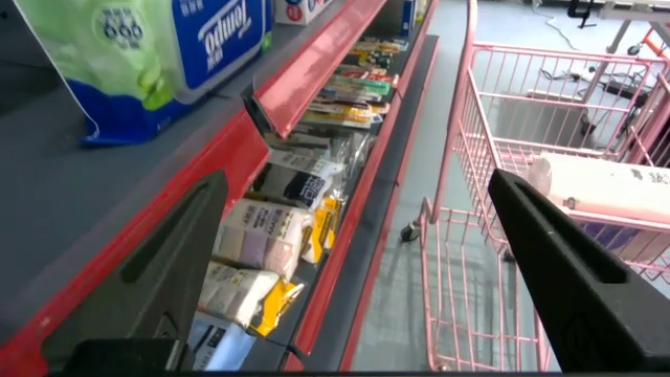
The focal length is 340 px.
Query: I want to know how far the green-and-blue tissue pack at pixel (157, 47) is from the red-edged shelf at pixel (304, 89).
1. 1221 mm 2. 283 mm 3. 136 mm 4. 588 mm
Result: 3
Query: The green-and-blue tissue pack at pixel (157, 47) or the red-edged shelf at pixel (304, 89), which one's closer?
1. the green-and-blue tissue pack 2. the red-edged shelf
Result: 1
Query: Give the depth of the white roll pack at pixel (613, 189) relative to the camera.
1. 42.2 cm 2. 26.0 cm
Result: 1
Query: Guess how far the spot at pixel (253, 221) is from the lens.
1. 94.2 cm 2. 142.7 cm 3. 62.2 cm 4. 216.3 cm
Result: 3
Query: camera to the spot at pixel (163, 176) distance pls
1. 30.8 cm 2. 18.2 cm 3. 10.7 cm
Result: 2
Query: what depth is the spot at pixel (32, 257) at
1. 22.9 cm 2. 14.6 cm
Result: 2
